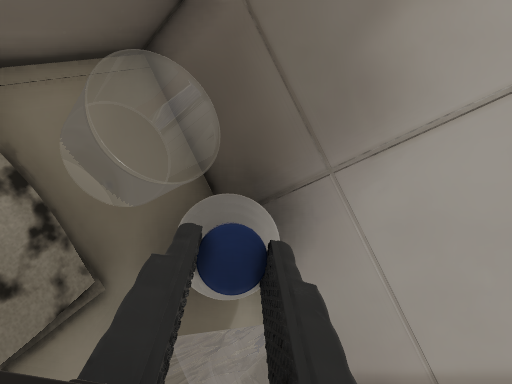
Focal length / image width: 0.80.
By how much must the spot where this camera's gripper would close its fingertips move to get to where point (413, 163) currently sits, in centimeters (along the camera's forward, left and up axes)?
(9.7, -12.7, 5.2)

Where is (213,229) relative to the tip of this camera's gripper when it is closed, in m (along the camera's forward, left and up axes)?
(-0.012, 0.008, 0.014)

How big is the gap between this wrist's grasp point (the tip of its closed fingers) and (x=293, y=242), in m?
0.205

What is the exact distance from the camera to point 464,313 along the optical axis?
0.314 meters

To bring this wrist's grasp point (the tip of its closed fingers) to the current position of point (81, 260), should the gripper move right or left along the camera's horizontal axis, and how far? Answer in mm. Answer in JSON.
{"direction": "left", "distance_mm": 122}

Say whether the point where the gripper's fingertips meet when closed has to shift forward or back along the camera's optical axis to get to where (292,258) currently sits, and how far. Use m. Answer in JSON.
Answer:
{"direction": "back", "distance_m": 0.020}

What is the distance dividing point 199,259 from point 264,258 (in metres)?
0.030

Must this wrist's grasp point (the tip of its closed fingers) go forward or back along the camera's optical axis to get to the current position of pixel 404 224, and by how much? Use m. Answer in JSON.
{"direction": "forward", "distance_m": 0.117}

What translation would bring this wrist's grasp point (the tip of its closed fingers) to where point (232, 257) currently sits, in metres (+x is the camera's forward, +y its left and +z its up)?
(-0.012, -0.001, 0.000)

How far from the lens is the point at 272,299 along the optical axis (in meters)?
0.162

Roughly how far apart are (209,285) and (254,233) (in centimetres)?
3.2

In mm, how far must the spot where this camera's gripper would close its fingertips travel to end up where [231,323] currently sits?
231

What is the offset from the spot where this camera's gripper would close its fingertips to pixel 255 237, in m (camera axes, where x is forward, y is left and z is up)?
(-0.010, -0.012, 0.010)

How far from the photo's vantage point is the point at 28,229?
0.302m

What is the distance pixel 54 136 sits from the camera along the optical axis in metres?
0.358

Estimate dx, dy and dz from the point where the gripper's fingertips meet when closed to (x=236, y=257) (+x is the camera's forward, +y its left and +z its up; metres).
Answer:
(-0.012, -0.003, 0.000)

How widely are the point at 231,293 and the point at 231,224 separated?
0.105 ft

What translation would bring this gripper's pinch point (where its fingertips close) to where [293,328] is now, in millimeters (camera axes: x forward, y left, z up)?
(-80, -23, -10)

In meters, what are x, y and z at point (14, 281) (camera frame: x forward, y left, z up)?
(0.292, 0.170, -0.063)

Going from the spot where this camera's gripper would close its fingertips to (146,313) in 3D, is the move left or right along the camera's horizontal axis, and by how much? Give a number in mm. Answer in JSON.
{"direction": "left", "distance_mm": 18}
